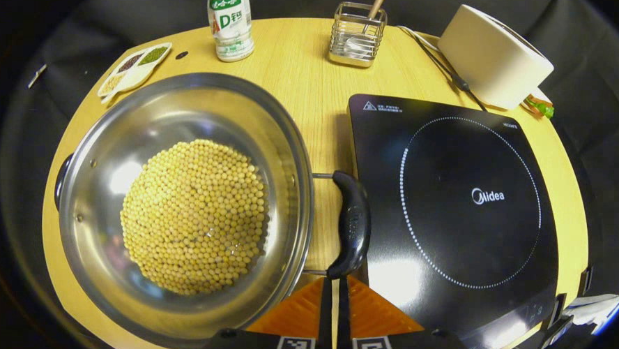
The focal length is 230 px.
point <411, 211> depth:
0.16 metres
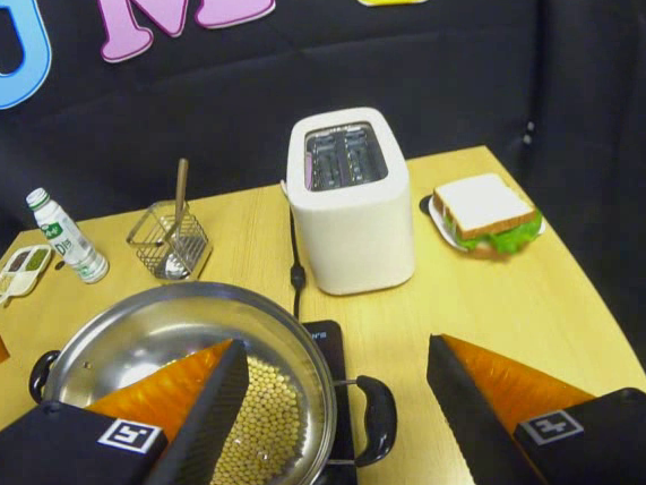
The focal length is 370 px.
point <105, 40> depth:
0.53 metres
